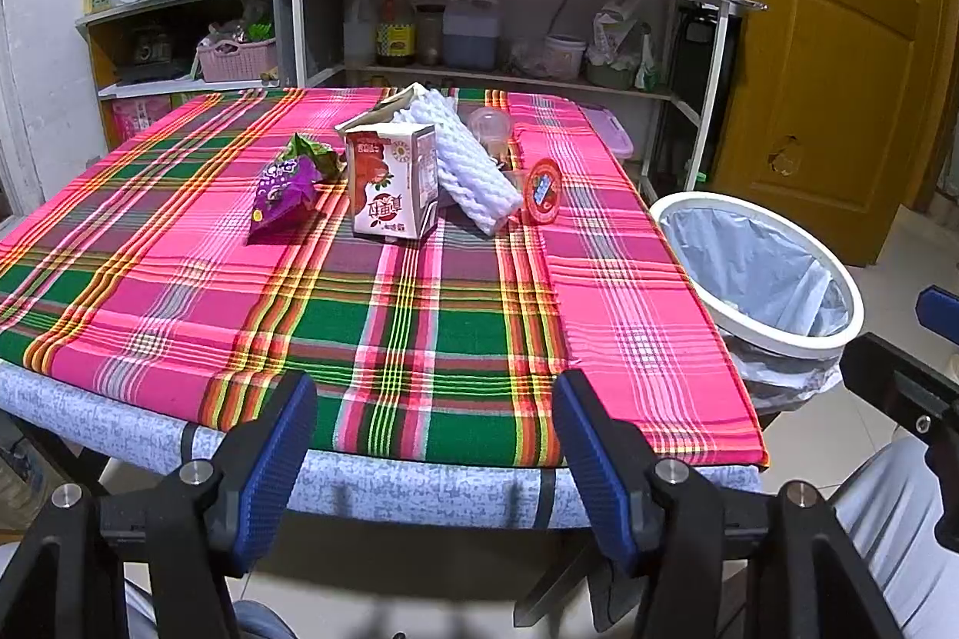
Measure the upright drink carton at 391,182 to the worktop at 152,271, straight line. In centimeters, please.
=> 17.8 centimeters.
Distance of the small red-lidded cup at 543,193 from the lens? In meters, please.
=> 0.338 meters.
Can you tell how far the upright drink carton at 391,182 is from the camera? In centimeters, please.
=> 30.2 centimeters.
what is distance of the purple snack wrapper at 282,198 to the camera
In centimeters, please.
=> 30.4 centimeters.
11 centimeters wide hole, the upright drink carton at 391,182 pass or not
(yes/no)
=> Yes.
